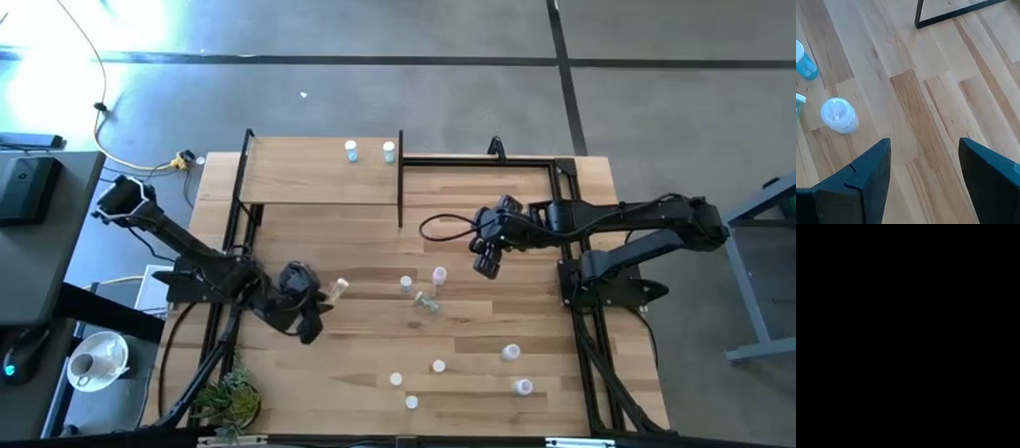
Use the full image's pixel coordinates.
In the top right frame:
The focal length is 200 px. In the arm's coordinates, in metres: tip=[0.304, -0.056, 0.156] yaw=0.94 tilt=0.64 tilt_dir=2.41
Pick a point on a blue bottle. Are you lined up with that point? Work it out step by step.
Blue bottle: pixel (798, 57)
Spot straight below the gripper: (908, 159)
Error right in the image: about -0.128 m
Error up in the image: about 0.107 m
Image right, in the arm's axes = (cos(yaw), sin(yaw)) = (cos(0.94), sin(0.94)) = (0.590, 0.808)
Image up, in the arm's axes = (-sin(yaw), cos(yaw)) = (-0.808, 0.590)
Move = error right * image right + error up * image up = -0.128 * (0.590, 0.808) + 0.107 * (-0.808, 0.590) = (-0.162, -0.040) m
New position = tip + move = (0.304, -0.056) + (-0.162, -0.040) = (0.142, -0.096) m
Length of the move = sqrt((-0.162)^2 + (-0.040)^2) = 0.167 m
Lined up (within 0.02 m)? 0.167 >= 0.02, so no
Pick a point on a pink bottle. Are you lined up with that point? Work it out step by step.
Pink bottle: pixel (839, 116)
Spot straight below the gripper: (908, 159)
Error right in the image: about -0.077 m
Error up in the image: about 0.041 m
Image right, in the arm's axes = (cos(yaw), sin(yaw)) = (cos(0.94), sin(0.94)) = (0.590, 0.808)
Image up, in the arm's axes = (-sin(yaw), cos(yaw)) = (-0.808, 0.590)
Move = error right * image right + error up * image up = -0.077 * (0.590, 0.808) + 0.041 * (-0.808, 0.590) = (-0.079, -0.038) m
New position = tip + move = (0.304, -0.056) + (-0.079, -0.038) = (0.225, -0.094) m
Length of the move = sqrt((-0.079)^2 + (-0.038)^2) = 0.088 m
Lined up (within 0.02 m)? 0.088 >= 0.02, so no
